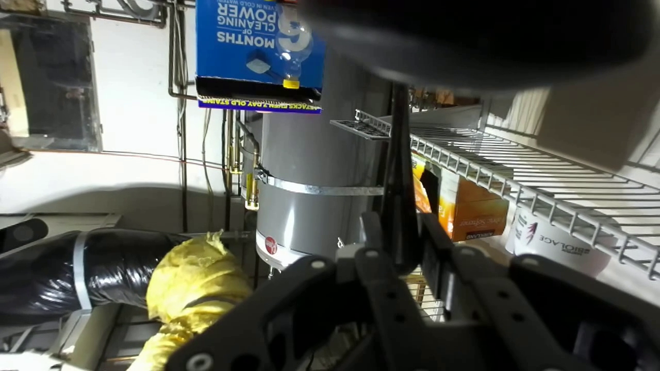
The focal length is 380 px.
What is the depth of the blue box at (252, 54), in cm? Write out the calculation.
True size ≈ 28.6 cm
Opposite edges: (197, 52), (324, 57)
Size in the image = √((324 − 197)² + (57 − 52)²) = 127 px
Distance = focal length × true size ÷ size in the image = 380 × 28.6 ÷ 127 = 85.6 cm
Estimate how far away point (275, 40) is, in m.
0.864
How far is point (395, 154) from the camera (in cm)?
16.1
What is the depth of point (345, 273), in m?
0.123
